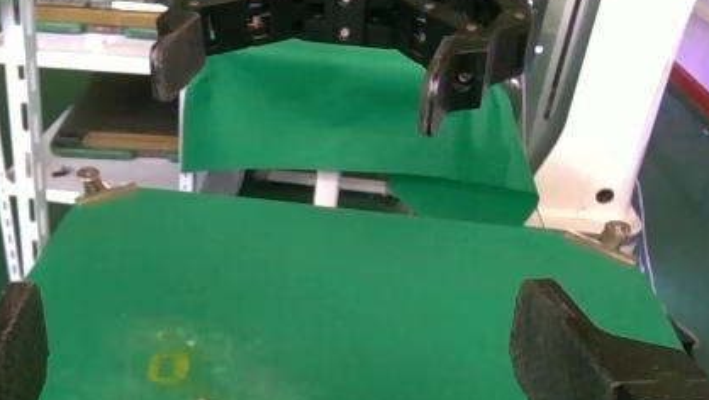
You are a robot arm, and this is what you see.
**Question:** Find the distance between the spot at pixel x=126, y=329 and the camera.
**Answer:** 63.6 cm or so.

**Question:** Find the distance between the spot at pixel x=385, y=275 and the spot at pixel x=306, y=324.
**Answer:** Close to 12.6 cm.

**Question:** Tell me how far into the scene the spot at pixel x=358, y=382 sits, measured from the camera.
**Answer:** It's 62.9 cm away.

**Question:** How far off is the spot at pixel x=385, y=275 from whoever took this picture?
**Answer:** Around 78.0 cm.

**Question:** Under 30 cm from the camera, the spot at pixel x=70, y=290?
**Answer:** No.

